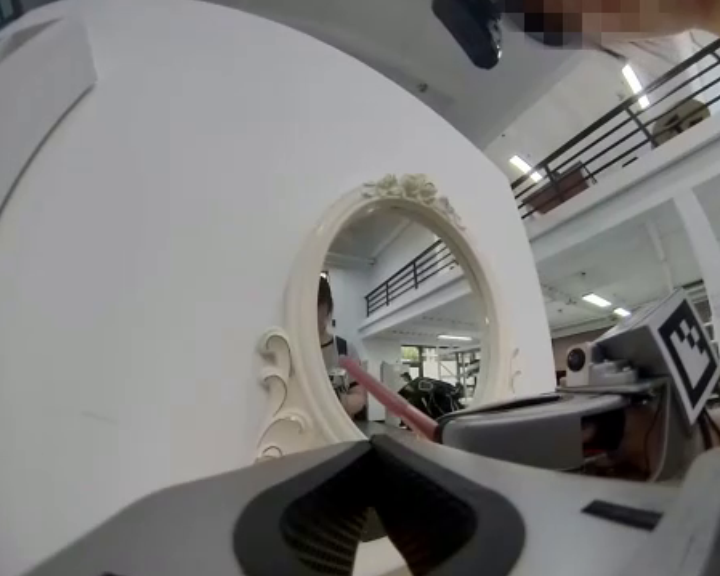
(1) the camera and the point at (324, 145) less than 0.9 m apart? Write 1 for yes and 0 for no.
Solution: 1
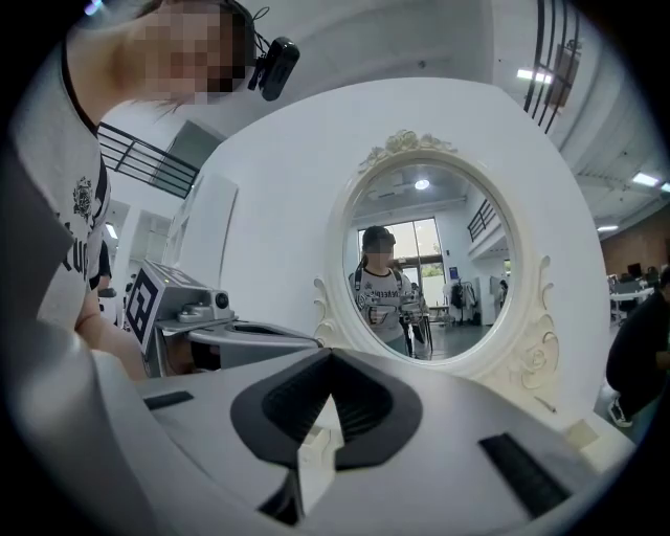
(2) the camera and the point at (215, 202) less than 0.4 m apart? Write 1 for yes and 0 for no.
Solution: 0
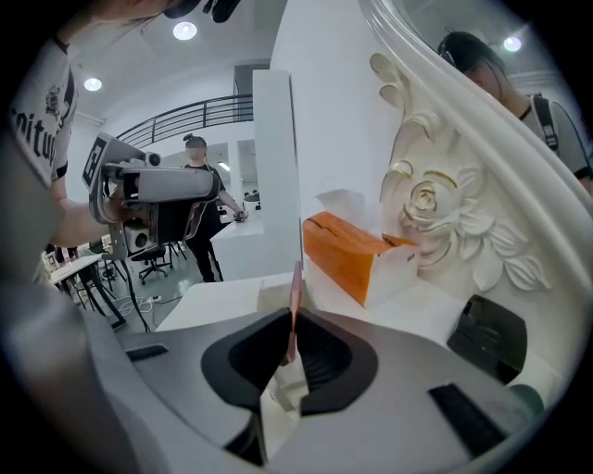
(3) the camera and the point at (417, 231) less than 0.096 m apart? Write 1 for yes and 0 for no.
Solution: 0
